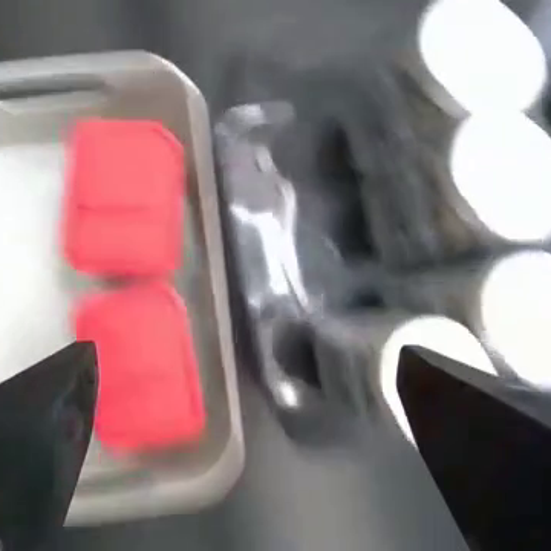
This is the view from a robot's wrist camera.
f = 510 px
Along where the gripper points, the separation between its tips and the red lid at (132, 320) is 10 centimeters.
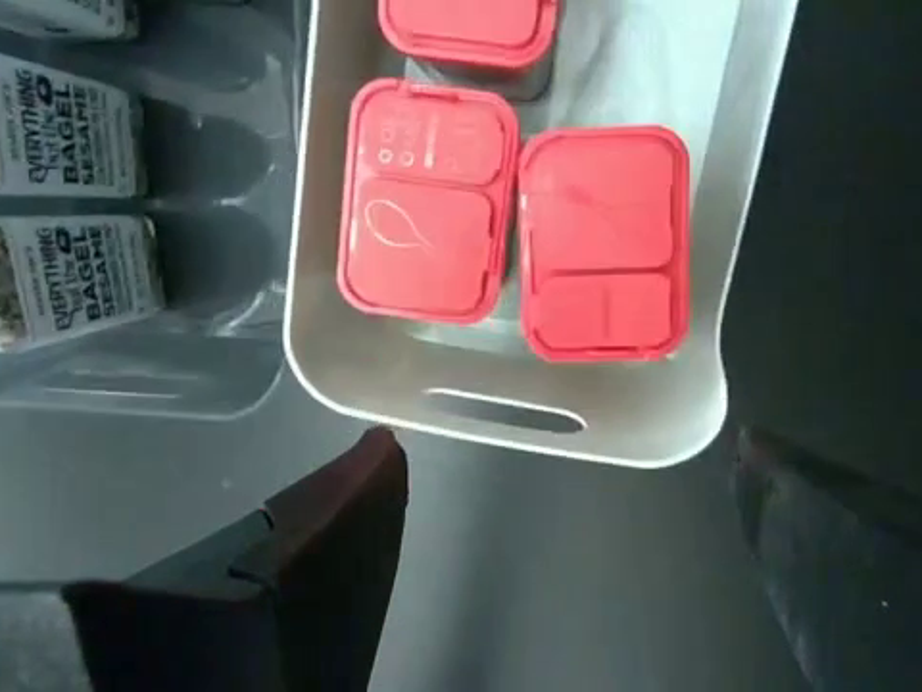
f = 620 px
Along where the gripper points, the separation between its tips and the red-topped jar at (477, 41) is 8 centimeters.
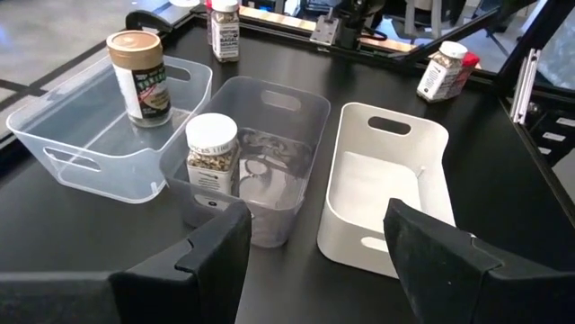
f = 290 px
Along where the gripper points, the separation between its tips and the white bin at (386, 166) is 32 centimeters.
